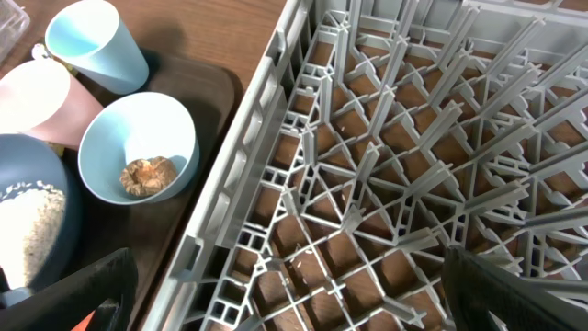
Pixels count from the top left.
After applying np.flipud to the image, which would appear lower, the light blue cup at 88,38 or the pink cup at 50,108?
The light blue cup

Should a hand pushing the pink cup at 50,108 toward the gripper rest on its right side, camera's view?
No

Suppose a hand presses on the camera-view right side of the pink cup at 50,108 and shoves it sideways; will the pink cup at 50,108 go away from the gripper or toward the gripper?
Away from the gripper

